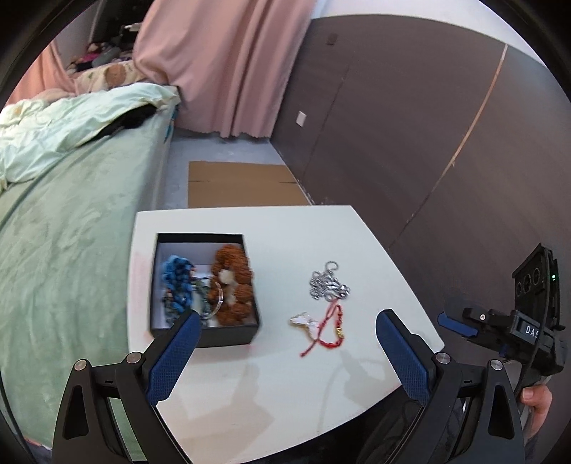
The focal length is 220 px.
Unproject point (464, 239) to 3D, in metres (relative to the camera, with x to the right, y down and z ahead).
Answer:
(0.549, -0.027, 0.519)

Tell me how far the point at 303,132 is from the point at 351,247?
3.828 ft

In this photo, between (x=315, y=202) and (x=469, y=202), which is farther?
(x=315, y=202)

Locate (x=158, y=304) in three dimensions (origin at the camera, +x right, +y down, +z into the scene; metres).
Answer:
(-0.135, 0.059, 0.197)

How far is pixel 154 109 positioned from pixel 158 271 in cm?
74.5

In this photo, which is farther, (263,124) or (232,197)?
(263,124)

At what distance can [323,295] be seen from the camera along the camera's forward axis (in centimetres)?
31.0

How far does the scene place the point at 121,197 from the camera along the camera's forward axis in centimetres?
31.8

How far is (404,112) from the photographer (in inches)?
25.18

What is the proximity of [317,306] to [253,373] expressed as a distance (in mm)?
127

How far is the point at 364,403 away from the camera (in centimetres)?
20.7

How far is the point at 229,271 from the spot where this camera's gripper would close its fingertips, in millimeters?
133

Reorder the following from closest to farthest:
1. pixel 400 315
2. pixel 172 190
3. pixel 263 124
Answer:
1. pixel 400 315
2. pixel 172 190
3. pixel 263 124

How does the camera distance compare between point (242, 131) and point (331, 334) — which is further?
point (242, 131)

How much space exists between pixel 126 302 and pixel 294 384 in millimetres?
223

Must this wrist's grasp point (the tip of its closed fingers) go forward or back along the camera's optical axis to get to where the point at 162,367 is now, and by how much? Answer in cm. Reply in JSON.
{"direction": "back", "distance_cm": 6.7}

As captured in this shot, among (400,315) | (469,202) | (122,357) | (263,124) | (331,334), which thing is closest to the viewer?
(122,357)

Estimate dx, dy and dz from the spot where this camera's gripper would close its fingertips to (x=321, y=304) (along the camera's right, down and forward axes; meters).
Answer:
(0.049, 0.044, 0.167)

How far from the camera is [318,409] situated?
0.194 meters

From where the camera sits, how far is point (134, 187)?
0.351 m

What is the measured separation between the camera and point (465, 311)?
13.9cm

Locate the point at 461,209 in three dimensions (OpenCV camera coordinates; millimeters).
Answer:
(543, -120, 517)

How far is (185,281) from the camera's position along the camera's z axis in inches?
8.55

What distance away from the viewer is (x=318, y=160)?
118.0 centimetres

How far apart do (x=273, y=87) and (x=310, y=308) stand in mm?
1648

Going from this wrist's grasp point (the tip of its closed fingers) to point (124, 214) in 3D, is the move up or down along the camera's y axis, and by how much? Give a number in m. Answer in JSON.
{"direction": "up", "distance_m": 0.092}

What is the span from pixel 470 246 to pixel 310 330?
589 mm
